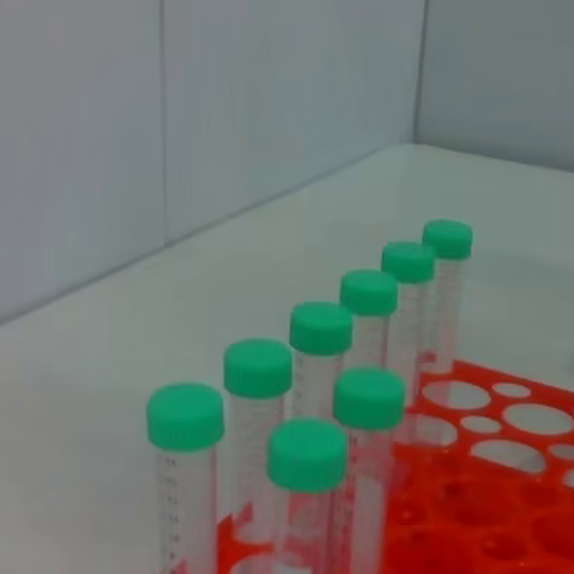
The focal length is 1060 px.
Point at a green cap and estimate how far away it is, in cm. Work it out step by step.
Position in the image: (182, 412)
Opposite edges: (147, 417), (222, 417)
Size in the image = 222 − 147 = 75 px
True size ≈ 2.0 cm
Depth = focal length × true size / size in the image = 1060 × 2.0 / 75 = 28.3 cm
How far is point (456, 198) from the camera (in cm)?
85.0
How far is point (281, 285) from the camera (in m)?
0.665
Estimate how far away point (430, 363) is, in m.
0.445
